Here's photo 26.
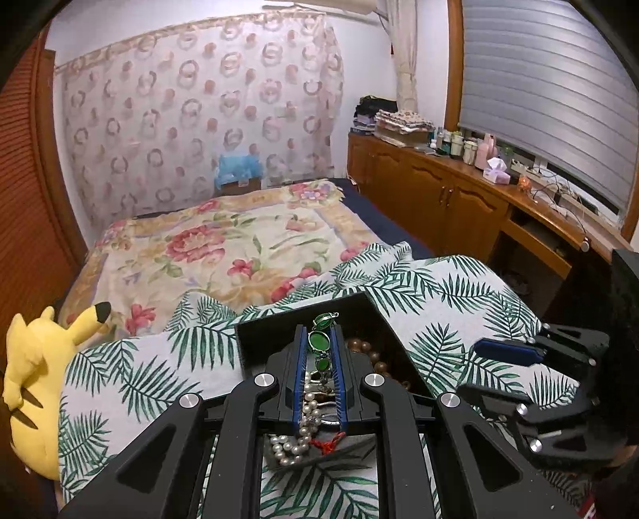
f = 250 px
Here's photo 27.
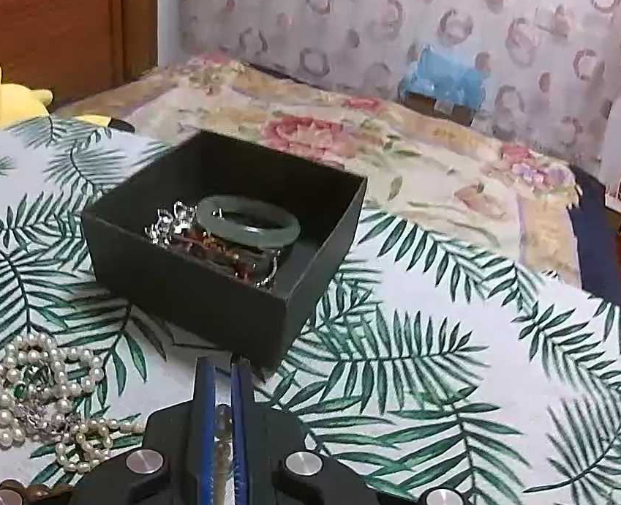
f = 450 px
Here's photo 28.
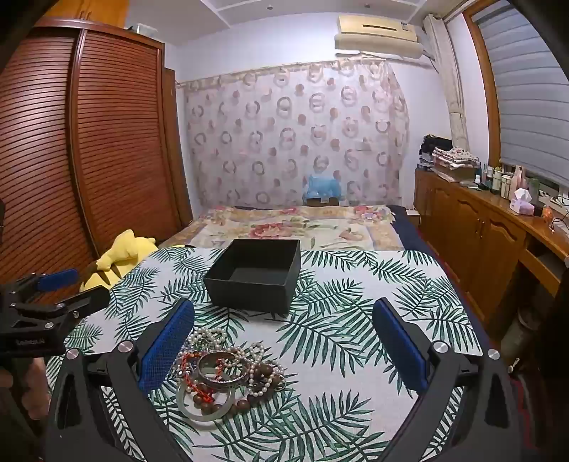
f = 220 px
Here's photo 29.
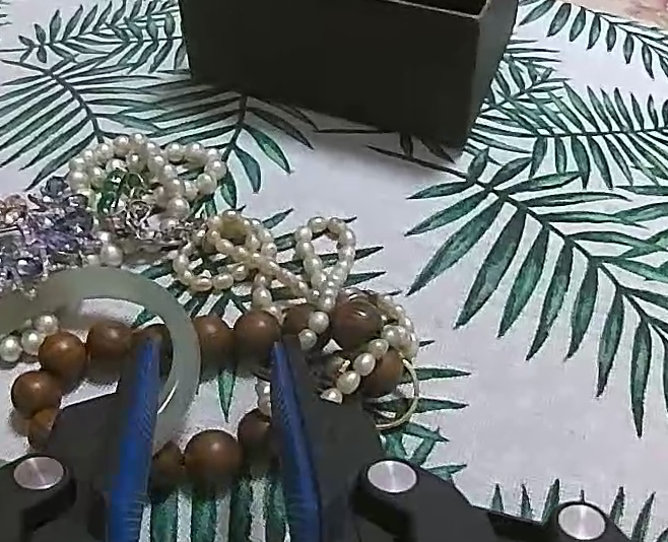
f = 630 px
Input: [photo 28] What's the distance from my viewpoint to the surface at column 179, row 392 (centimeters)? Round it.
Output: 18cm or so.
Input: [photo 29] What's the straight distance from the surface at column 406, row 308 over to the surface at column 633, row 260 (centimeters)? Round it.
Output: Approximately 9cm.
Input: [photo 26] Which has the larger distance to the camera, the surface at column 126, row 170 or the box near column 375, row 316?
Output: Probably the surface at column 126, row 170.
